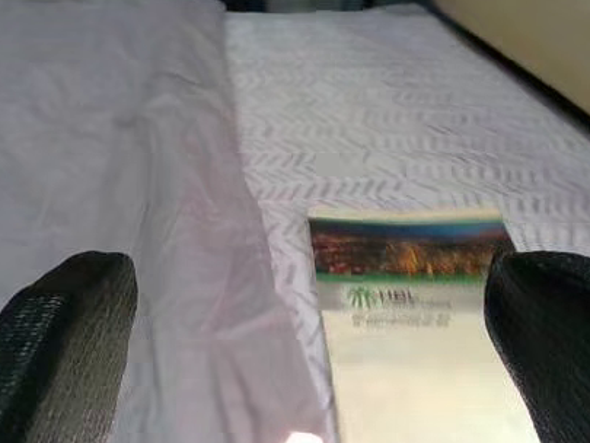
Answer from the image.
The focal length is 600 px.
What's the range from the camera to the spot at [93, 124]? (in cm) Close to 70.1cm.
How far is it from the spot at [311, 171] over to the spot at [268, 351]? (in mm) Estimated: 312mm.
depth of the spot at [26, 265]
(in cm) Its depth is about 48.6cm.
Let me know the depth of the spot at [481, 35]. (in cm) Close to 102.4cm.
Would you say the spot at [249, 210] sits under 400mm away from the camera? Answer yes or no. no
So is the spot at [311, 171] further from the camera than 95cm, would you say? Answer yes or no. no
